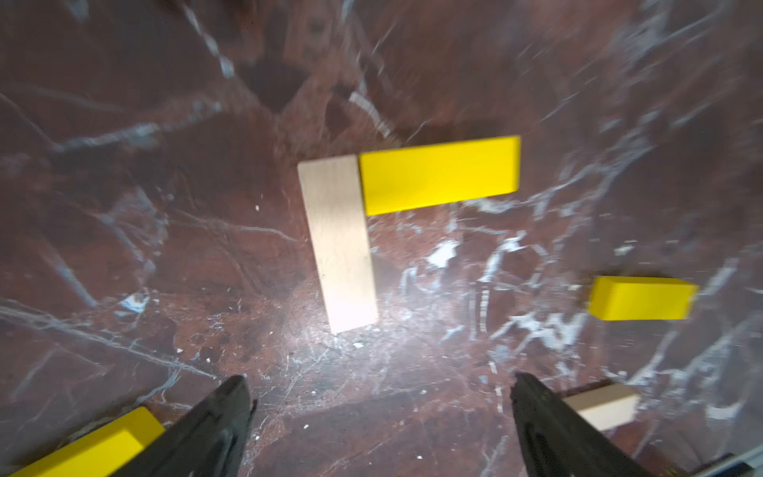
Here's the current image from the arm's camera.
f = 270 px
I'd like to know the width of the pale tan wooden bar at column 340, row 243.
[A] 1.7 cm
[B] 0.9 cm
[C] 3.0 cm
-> [C] 3.0 cm
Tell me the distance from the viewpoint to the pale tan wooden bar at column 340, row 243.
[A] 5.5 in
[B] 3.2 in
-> [A] 5.5 in
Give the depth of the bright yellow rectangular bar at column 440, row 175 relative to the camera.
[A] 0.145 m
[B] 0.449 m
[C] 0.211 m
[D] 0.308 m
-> [A] 0.145 m
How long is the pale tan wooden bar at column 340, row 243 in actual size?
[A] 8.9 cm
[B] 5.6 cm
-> [A] 8.9 cm
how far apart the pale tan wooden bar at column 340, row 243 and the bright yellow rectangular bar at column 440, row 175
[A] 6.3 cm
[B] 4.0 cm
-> [A] 6.3 cm
